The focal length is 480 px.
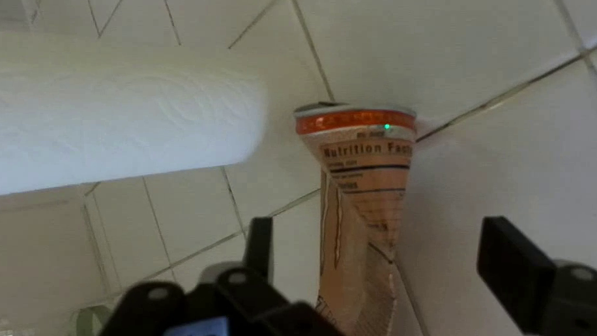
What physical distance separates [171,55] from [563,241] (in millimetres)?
179

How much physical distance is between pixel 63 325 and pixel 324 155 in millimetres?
389

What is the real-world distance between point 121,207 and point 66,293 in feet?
0.358

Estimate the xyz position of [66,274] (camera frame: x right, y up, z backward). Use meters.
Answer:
(-0.236, -0.109, -0.480)

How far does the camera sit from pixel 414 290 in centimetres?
23.9

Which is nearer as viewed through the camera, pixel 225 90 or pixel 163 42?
pixel 225 90

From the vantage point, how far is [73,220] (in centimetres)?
50.7

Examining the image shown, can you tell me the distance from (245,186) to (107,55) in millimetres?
151

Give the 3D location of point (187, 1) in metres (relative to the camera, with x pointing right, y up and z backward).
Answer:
(-0.079, 0.118, -0.343)

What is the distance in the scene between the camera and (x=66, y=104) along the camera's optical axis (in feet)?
0.560

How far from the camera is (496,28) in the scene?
7.78 inches

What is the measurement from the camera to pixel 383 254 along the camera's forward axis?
189 millimetres

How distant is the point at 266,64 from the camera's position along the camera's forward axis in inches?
9.81

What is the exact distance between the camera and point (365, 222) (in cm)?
19.5

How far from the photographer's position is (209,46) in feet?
1.086

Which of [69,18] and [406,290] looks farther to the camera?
[69,18]

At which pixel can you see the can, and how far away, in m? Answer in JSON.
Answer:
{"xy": [371, 162], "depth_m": 0.188}

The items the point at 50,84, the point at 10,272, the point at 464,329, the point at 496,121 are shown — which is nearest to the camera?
the point at 50,84
